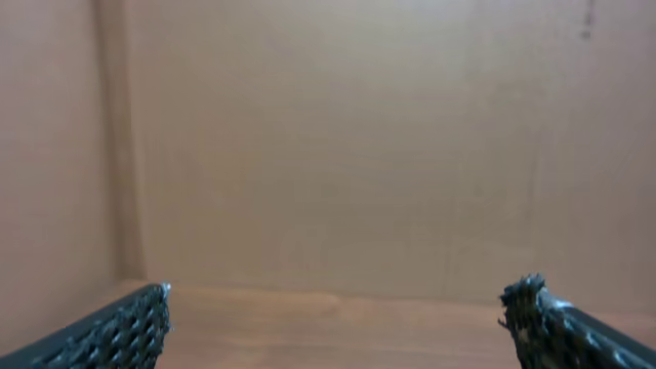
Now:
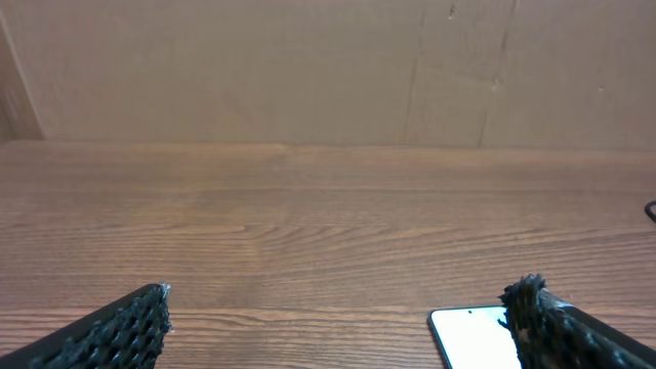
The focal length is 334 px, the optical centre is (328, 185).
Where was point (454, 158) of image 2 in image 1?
[492, 320]
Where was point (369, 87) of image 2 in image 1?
[411, 251]
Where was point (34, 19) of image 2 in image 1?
[161, 195]
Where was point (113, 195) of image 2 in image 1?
[197, 344]
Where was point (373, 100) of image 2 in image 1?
[415, 262]
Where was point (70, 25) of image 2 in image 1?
[184, 199]
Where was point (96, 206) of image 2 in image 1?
[185, 355]
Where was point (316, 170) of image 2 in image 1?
[364, 328]
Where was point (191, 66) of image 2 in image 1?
[266, 229]
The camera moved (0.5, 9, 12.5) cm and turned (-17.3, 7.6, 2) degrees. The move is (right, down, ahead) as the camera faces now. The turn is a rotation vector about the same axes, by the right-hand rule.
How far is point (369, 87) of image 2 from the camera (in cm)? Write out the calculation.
In image 1: (411, 251)
Lens distortion: small
Corrected for the turn = (411, 251) rotated by (17.3, -7.6, -2) degrees = (365, 147)
Parallax in y = 147 - 87 = 60 px
Pixels from centre = 147 - 185 = -38 px
Depth = (focal length × move down - pixels from centre × move ahead) / parallax = (334 × 9 - (-38) × 12.5) / 60 = (3006 - (-475)) / 60 = 3481 / 60 = 58.0 cm
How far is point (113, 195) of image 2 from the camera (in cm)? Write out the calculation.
In image 1: (197, 344)
Lens distortion: small
Corrected for the turn = (197, 344) rotated by (17.3, -7.6, -2) degrees = (162, 243)
Parallax in x = 162 - 113 = 49 px
Pixels from centre = 162 - 328 = -166 px
Depth = (focal length × move right - pixels from centre × move ahead) / parallax = (334 × 0.5 - (-166) × 12.5) / 49 = (167 - (-2075)) / 49 = 2242 / 49 = 45.8 cm
